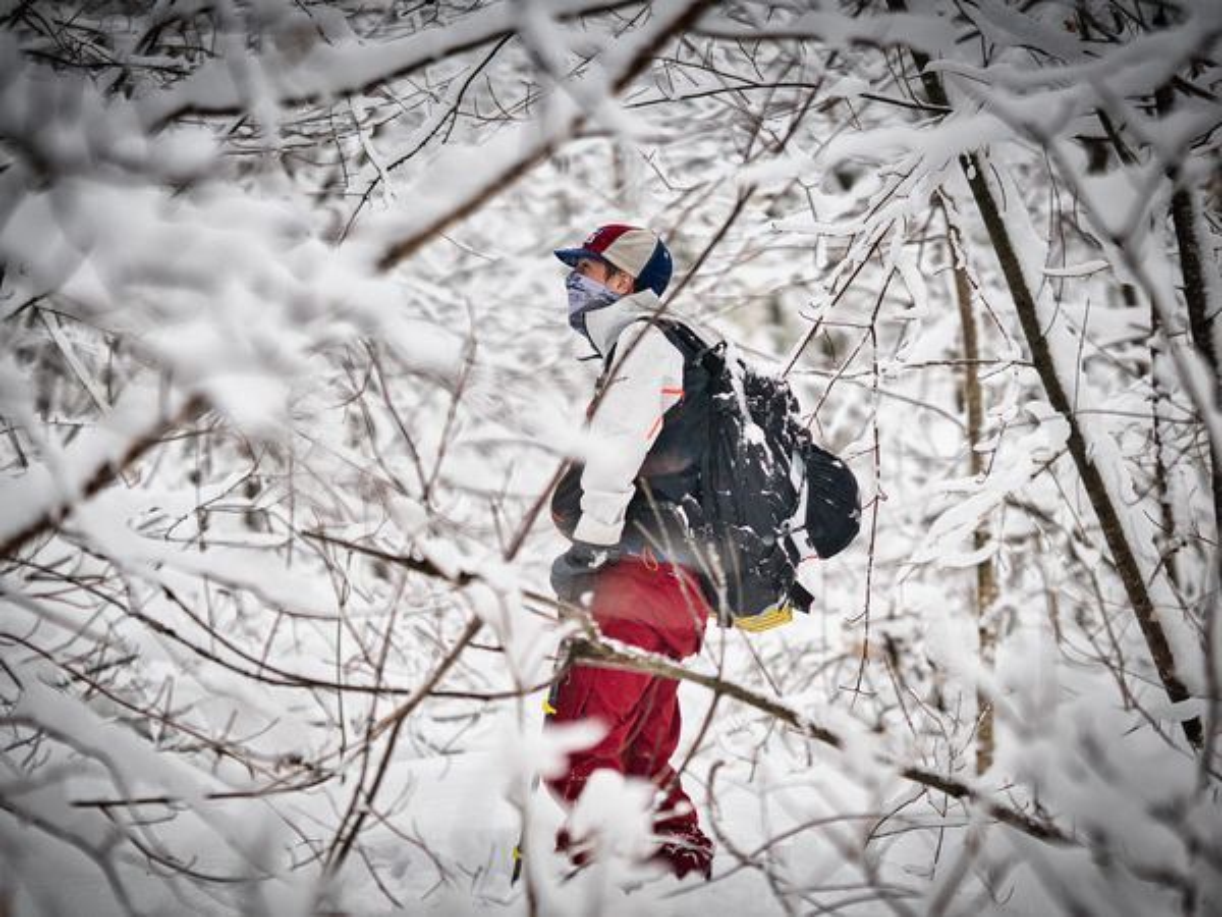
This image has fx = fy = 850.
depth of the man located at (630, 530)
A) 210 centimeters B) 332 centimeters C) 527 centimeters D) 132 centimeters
A)
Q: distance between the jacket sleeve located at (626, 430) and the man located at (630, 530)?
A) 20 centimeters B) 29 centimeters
B)
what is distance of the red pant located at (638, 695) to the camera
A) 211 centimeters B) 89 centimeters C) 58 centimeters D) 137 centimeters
A)
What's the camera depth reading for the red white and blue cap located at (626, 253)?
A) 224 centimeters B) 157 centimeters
A)
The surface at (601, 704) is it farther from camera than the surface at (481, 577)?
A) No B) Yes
B)
